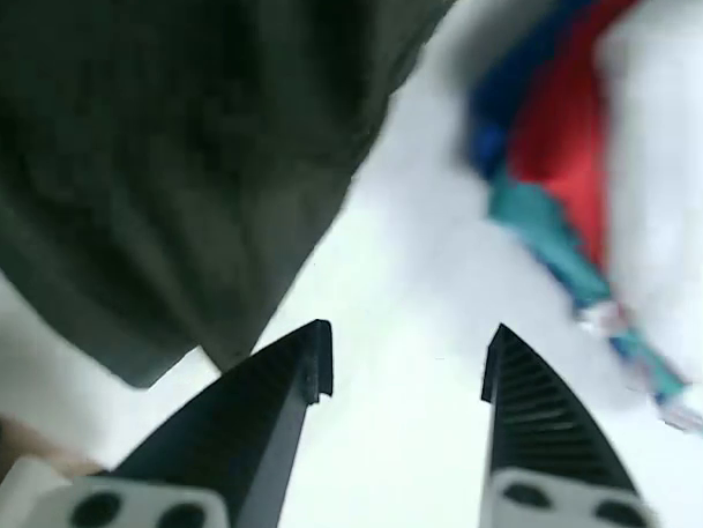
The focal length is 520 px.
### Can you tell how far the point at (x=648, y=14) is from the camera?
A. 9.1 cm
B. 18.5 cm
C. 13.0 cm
C

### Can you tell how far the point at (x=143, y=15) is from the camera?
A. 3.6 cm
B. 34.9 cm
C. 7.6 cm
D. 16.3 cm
D

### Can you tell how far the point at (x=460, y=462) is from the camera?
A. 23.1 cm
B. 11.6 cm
A

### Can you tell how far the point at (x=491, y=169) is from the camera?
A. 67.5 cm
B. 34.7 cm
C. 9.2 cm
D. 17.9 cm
D

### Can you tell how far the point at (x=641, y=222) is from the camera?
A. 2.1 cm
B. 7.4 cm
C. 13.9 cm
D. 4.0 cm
C

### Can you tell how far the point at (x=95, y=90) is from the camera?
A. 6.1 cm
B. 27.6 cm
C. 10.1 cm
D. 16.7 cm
D

